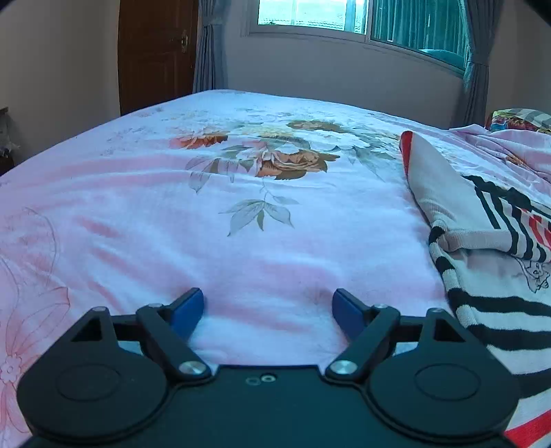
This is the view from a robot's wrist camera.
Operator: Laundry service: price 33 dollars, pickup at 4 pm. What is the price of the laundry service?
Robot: The laundry service costs 33 dollars.
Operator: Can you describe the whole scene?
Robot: A bed with a pale pink and white floral sheet fills most of the view, with a partly folded striped garment lying on its right side. Behind the bed are a brown wooden door, a window and grey curtains. The dark gripper's two fingers are at the bottom of the photo.
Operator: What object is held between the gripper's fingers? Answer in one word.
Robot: Nothing
Operator: quick check: the bed @ column 240, row 224 or pixel column 431, row 68 closer to cam?
Robot: The bed @ column 240, row 224 is nearer.
Operator: camera to pixel column 89, row 205 distance pls
Robot: 20.4 cm or so.
Operator: What depth does the camera see pixel column 317, row 150 at?
Robot: I'd say 34.6 cm.
Operator: Does the shirt @ column 489, row 248 or pixel column 188, row 280 sit farther from the camera?
Robot: Farther: the shirt @ column 489, row 248
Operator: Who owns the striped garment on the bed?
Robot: The photo can't tell me who owns it.
